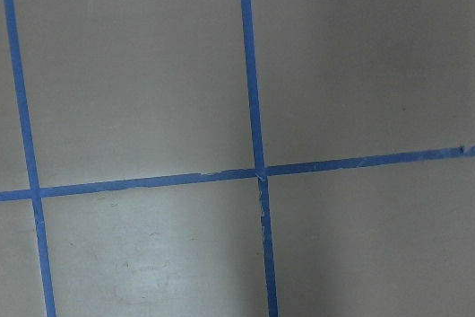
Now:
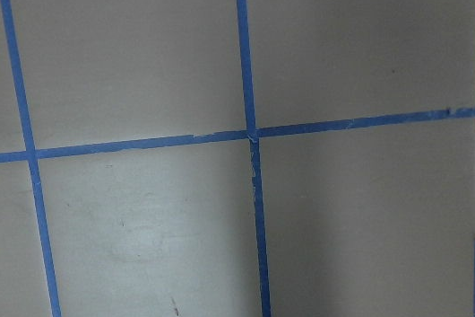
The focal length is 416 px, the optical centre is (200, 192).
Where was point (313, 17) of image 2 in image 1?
[321, 56]
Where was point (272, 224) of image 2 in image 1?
[282, 266]
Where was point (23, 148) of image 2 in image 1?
[27, 187]
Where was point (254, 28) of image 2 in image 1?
[262, 67]
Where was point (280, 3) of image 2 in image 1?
[287, 42]
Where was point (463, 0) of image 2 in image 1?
[473, 38]
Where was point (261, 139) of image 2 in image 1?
[269, 178]
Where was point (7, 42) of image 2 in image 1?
[14, 81]
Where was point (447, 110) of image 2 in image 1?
[461, 147]
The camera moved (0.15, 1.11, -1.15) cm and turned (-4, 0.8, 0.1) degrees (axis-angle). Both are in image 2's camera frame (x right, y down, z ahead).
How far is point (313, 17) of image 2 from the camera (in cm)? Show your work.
Match in image 1: (321, 56)
Lens distortion: small
Corrected for the turn = (321, 56) rotated by (4, -0.8, -0.1) degrees = (317, 23)
Disparity in y = 23 − 17 = 6 px, too small to triangulate
Depth by eye ≈ 42.2 cm
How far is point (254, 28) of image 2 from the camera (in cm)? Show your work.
Match in image 1: (262, 67)
Lens distortion: small
Corrected for the turn = (262, 67) rotated by (4, -0.8, -0.1) degrees = (257, 35)
Disparity in y = 35 − 28 = 7 px, too small to triangulate
Depth by eye ≈ 42.5 cm
